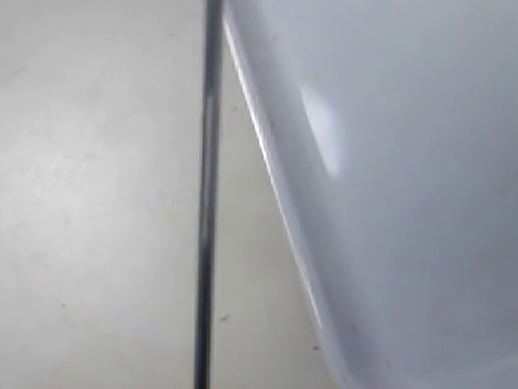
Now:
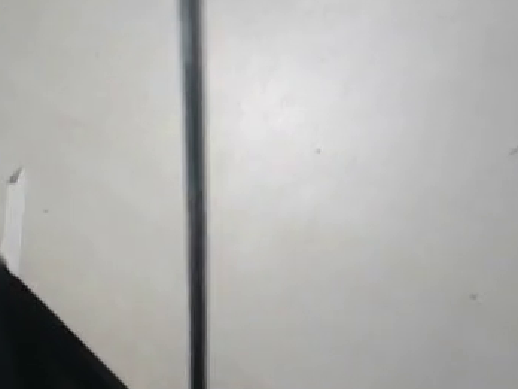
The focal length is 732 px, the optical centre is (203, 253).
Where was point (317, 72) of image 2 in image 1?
[62, 232]
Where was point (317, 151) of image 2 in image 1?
[63, 306]
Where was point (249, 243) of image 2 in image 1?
out of view
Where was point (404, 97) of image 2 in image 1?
[136, 264]
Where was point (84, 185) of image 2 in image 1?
out of view
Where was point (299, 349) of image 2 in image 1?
out of view
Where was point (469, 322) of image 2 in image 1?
out of view
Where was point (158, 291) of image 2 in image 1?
out of view
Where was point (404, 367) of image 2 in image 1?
out of view
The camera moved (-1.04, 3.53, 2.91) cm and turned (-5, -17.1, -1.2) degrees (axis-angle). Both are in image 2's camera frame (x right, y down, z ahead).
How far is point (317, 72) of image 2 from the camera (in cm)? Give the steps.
In image 1: (62, 232)
Lens distortion: small
Corrected for the turn = (62, 232) rotated by (5, 17.1, 1.2) degrees = (284, 167)
Disparity in y = 167 - 72 = 95 px
Pixels from centre = 167 - 253 = -86 px
Depth = (focal length × move down - pixels from centre × move ahead) / disparity = (732 × 3.53 - (-86) × 2.91) / 95 = (2583.96 - (-250.26)) / 95 = 2834.22 / 95 = 29.8 cm
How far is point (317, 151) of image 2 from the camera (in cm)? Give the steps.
In image 1: (63, 306)
Lens distortion: small
Corrected for the turn = (63, 306) rotated by (5, 17.1, 1.2) degrees = (283, 241)
Disparity in y = 241 - 151 = 90 px
Pixels from centre = 241 - 253 = -12 px
Depth = (focal length × move down - pixels from centre × move ahead) / disparity = (732 × 3.53 - (-12) × 2.91) / 90 = (2583.96 - (-34.92)) / 90 = 2618.88 / 90 = 29.1 cm
